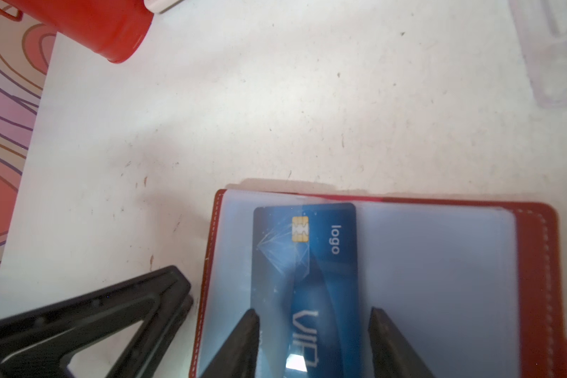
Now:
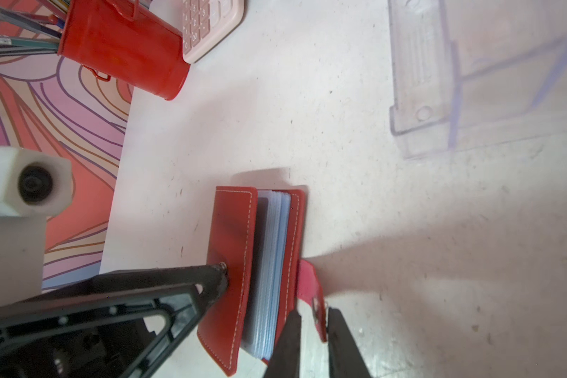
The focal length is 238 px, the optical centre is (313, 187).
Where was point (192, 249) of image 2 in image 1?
[169, 258]
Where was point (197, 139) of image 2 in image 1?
[170, 109]
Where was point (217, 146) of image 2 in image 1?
[209, 115]
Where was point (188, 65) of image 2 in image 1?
[151, 15]
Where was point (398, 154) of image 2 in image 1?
[531, 102]
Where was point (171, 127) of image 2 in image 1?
[124, 97]
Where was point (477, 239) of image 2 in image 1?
out of view
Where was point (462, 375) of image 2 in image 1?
out of view
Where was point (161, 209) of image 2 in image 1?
[109, 207]
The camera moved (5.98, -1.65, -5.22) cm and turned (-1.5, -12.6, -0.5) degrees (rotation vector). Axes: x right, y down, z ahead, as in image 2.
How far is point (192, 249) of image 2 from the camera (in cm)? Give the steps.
Same point in image 1: (169, 258)
Lens distortion: small
With the camera's turn undone = (169, 258) rotated by (1.5, 12.6, 0.5) degrees = (233, 244)
Disparity in x = 233 - 192 = 41 px
Pixels from centre = 233 - 313 = -80 px
Depth = (focal length · move right - pixels from centre · move ahead) / disparity = (238 · 5.98 - (-80) · (-5.22)) / 41 = (1423.24 - 417.6) / 41 = 1005.64 / 41 = 24.5 cm
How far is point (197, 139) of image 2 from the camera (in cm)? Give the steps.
Same point in image 1: (170, 109)
Lens distortion: small, but non-square pixels can throw off triangulation
Depth by eye ≈ 27.2 cm
